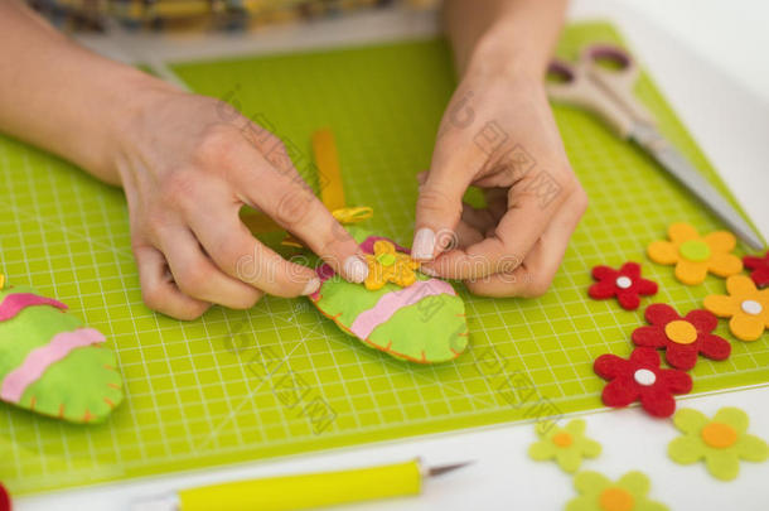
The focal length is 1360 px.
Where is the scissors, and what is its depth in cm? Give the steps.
Position in the image: (636, 123)
Edge pixels: (552, 62), (762, 246)
Size in pixels = sqrt((762 - 552)^2 + (246 - 62)^2) = 279 px
Actual size ≈ 16.7 cm
Distance from the camera = focal length * actual size / size in pixels = 1360 * 16.7 / 279 = 81.4 cm
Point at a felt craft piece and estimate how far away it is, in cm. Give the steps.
Position in the image: (396, 312)
Edge pixels: (317, 273), (467, 341)
Size in pixels = sqrt((467 - 317)^2 + (341 - 273)^2) = 165 px
Actual size ≈ 7.8 cm
Distance from the camera = focal length * actual size / size in pixels = 1360 * 7.8 / 165 = 64.3 cm
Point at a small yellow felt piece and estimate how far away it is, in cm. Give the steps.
Position in the image: (696, 254)
Edge pixels: (648, 247), (741, 260)
Size in pixels = sqrt((741 - 648)^2 + (260 - 247)^2) = 94 px
Actual size ≈ 5.0 cm
Distance from the camera = focal length * actual size / size in pixels = 1360 * 5.0 / 94 = 72.3 cm
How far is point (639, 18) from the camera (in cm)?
91.5
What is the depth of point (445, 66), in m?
0.85
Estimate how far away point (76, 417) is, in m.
0.60
